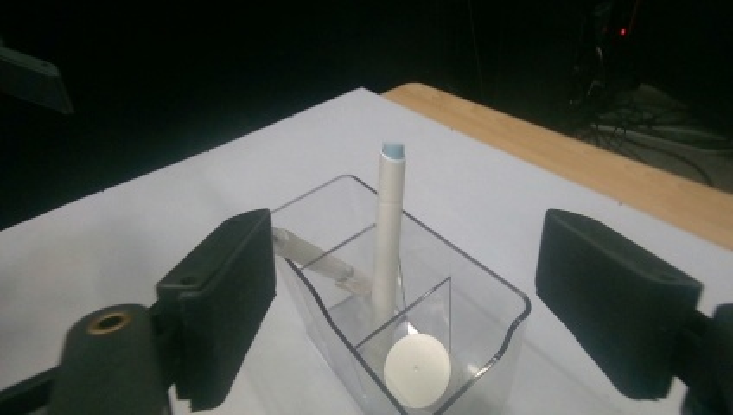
camera to the surface at column 702, row 140 distance pls
Answer in a sentence.
From the lens, the surface at column 702, row 140 is about 149.9 cm away.

camera to the white cylinder at column 417, row 367 distance pls
Answer in a sentence.
From the lens, the white cylinder at column 417, row 367 is about 14.2 cm away.

camera to the surface at column 438, row 121 distance pls
Answer in a sentence.
From the lens, the surface at column 438, row 121 is about 50.2 cm away.

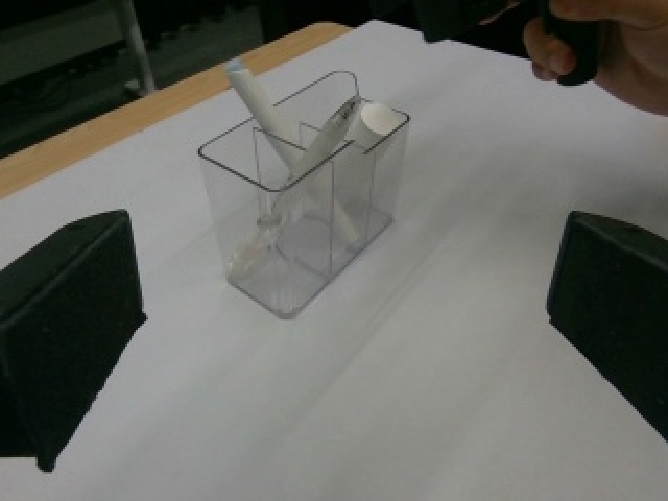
camera to the box at column 307, row 209 distance pls
Answer in a sentence.
From the lens, the box at column 307, row 209 is about 23.8 cm away.

camera to the surface at column 445, row 426 distance pls
Answer in a sentence.
From the lens, the surface at column 445, row 426 is about 23.5 cm away.

camera to the surface at column 355, row 412 distance pls
Answer in a sentence.
From the lens, the surface at column 355, row 412 is about 23.9 cm away.

